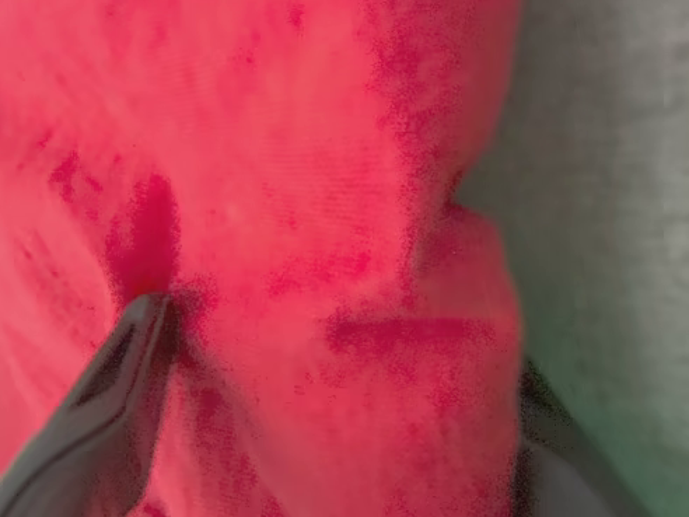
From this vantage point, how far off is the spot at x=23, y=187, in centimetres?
14 cm from the camera.
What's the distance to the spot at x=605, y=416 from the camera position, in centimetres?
It's 8 cm away.
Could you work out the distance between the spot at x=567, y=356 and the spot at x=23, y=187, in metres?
Straight line: 0.12 m.
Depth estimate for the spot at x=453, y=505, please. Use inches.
Depth: 3 in.
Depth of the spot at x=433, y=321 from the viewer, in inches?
Its depth is about 3 in.
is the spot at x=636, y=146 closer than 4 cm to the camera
Nope
